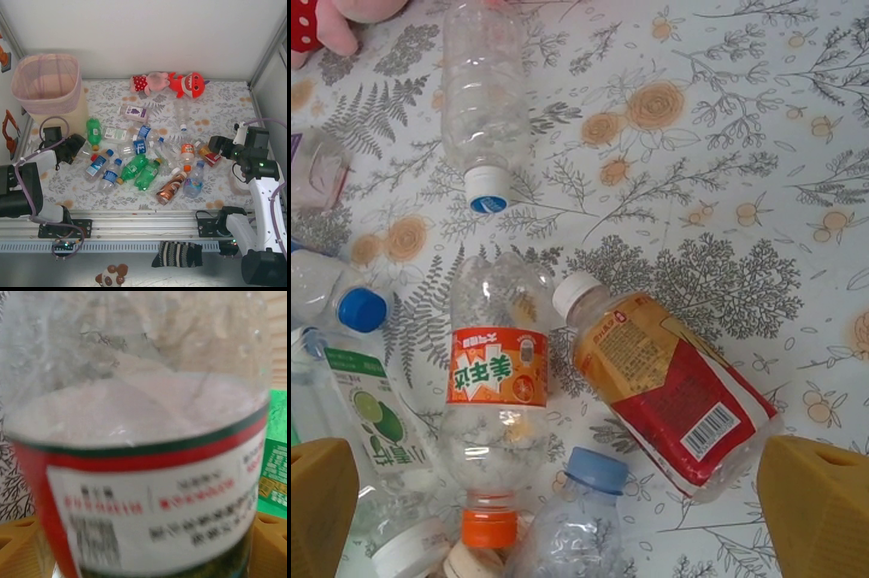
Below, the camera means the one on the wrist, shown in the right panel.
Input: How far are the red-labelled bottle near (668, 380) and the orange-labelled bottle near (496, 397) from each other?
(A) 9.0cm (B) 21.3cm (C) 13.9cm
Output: A
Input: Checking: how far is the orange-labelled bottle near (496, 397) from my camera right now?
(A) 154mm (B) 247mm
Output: B
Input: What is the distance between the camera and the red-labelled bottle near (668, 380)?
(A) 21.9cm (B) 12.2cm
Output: A
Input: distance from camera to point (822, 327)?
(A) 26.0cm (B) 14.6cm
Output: A
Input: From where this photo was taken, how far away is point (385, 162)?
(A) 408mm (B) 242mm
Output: A
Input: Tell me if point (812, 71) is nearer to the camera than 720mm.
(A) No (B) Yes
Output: B
